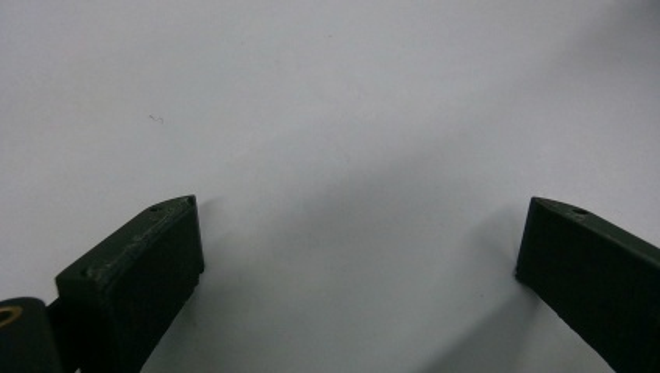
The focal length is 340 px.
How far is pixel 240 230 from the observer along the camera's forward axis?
109mm

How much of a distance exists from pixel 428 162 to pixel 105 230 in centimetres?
11.1

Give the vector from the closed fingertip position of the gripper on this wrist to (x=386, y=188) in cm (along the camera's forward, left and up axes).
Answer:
(0.1, -1.0, 0.7)

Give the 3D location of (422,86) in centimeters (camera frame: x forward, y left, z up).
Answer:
(13.3, -3.6, 4.0)

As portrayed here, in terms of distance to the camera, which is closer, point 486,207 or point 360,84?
point 486,207

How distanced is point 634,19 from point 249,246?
188mm

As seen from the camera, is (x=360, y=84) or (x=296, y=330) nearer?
(x=296, y=330)

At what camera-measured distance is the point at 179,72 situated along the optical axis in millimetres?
138

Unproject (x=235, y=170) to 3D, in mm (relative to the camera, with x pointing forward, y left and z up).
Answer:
(118, 33, 6)

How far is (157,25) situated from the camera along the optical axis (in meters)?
0.151

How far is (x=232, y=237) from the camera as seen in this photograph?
108 mm

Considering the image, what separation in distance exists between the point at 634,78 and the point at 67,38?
23.8cm

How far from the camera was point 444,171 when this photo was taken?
117 mm

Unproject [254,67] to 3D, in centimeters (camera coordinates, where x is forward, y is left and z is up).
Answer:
(13.9, 3.1, 4.9)

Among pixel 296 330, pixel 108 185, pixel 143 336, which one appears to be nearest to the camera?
pixel 143 336

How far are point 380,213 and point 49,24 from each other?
0.171 m

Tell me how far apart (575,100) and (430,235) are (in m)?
0.082

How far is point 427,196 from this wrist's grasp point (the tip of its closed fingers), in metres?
0.023

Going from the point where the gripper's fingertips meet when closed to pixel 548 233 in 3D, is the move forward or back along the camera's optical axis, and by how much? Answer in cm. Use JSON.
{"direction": "back", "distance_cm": 3.5}

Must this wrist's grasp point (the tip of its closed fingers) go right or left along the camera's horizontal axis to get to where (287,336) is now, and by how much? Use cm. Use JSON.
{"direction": "left", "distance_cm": 2.2}

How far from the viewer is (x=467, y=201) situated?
11.2 centimetres

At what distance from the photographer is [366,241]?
10.7cm

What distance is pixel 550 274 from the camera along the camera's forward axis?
0.077 metres

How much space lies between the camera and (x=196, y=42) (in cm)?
14.5

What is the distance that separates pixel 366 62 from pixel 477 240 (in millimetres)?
81

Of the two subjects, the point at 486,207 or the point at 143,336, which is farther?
the point at 486,207

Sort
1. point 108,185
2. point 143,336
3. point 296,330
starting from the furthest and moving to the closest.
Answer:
point 108,185 > point 296,330 > point 143,336
